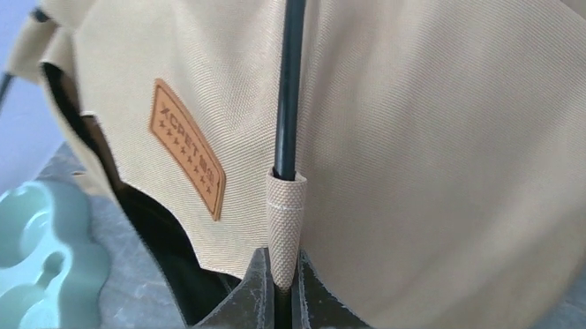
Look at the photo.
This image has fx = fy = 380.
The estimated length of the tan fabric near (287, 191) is 3.0 centimeters.
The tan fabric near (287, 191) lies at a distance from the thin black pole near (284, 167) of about 0.9 centimeters.
